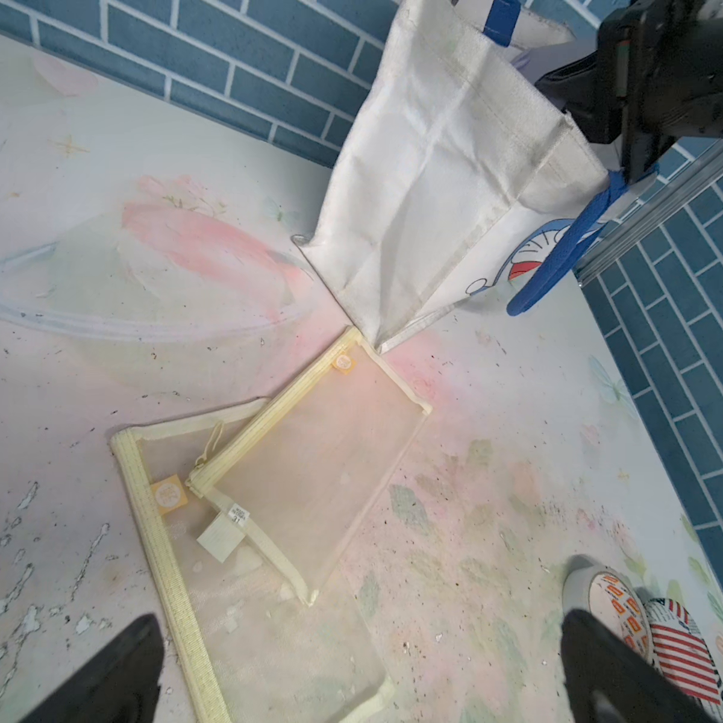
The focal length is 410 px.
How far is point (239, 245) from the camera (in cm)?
40.5
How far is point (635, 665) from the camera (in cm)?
7.3
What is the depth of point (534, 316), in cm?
63.0
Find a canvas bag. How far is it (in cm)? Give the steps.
Location: (469, 174)
Endpoints: (330, 289), (534, 87)
Apparent span = sqrt((534 - 330)^2 + (289 - 87)^2) = 287 px
Real span: about 24.1 cm
Depth = focal length * real span / apparent span = 410 * 24.1 / 287 = 34.4 cm
